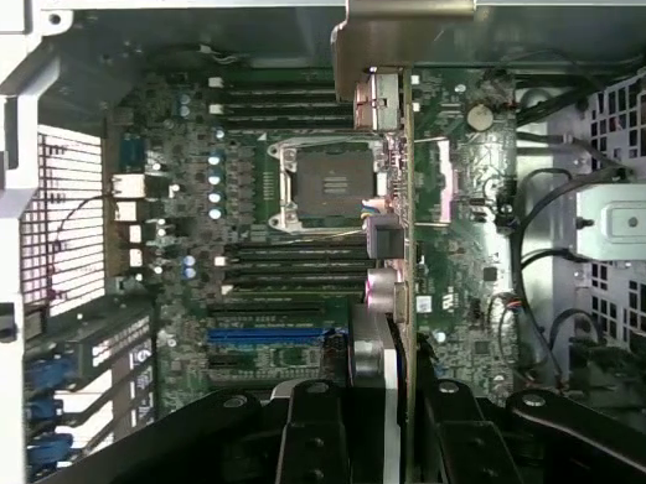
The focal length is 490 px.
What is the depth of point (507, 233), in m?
0.383
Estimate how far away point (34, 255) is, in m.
0.249
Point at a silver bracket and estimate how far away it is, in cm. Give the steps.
Location: (640, 220)
Endpoints: (645, 185), (645, 259)
Size in pixels = 259 - 185 = 74 px
Physical size ≈ 4.7 cm
Distance from the camera = focal length × physical size / size in pixels = 490 × 4.7 / 74 = 31.1 cm
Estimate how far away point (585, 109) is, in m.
0.394
